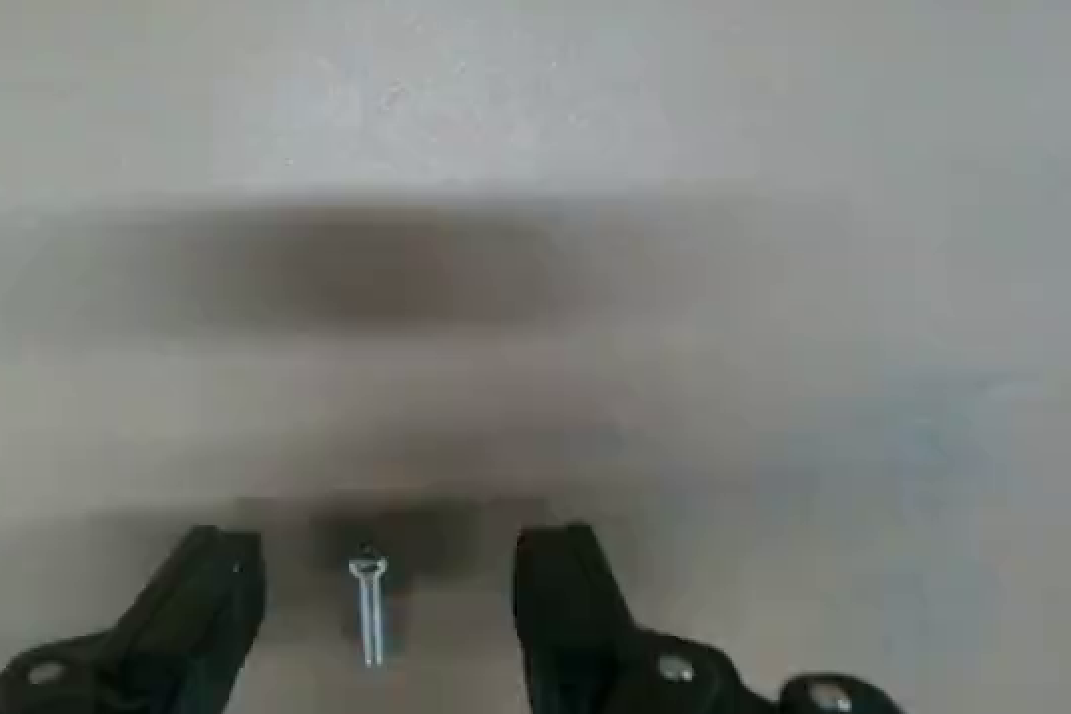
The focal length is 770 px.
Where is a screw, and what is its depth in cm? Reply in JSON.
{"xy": [371, 605], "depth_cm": 18.0}
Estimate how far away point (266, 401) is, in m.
0.175
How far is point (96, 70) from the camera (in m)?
0.164
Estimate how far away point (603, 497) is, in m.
0.180
